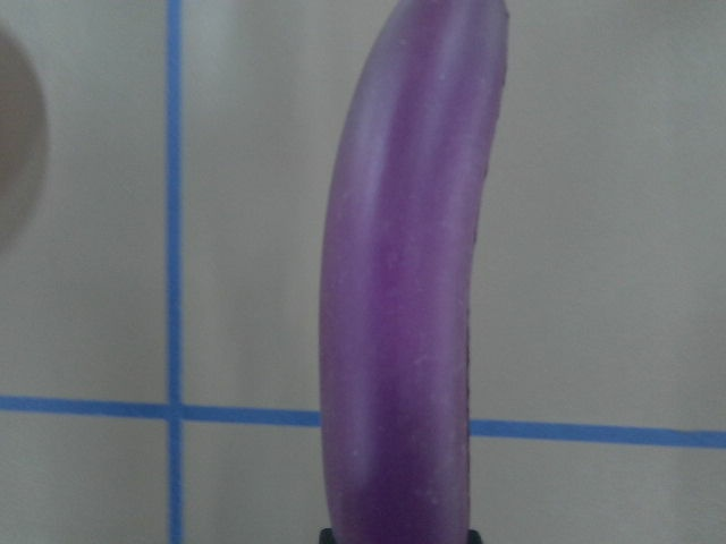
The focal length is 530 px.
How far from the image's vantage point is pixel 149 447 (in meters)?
0.333

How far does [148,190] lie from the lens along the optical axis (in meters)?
0.332

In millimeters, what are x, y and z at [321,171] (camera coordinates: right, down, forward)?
(-25, -63, 321)

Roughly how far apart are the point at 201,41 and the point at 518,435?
0.309 meters

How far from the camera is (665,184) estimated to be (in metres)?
0.302

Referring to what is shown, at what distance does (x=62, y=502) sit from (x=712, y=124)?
1.511ft

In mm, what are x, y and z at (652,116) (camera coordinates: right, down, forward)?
(167, -91, 303)

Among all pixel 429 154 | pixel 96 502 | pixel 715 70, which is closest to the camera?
pixel 429 154

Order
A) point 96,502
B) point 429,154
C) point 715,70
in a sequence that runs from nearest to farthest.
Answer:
1. point 429,154
2. point 715,70
3. point 96,502

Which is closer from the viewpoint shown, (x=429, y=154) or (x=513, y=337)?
(x=429, y=154)

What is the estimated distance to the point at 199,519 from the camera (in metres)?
0.330

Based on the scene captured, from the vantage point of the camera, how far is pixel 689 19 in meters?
0.301

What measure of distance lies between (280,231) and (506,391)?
0.166 m

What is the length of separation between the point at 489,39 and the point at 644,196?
0.231m

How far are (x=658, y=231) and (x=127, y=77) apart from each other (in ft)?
1.102

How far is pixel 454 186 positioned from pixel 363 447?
5.9cm

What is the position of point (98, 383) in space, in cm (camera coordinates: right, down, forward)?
(-16.9, 7.0, 33.6)

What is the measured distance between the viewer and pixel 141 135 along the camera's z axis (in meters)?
0.332

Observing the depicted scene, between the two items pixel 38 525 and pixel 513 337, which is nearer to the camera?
pixel 513 337

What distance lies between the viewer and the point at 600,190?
0.306 meters

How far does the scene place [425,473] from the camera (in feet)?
0.367

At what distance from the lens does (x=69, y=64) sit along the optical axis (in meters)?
0.336
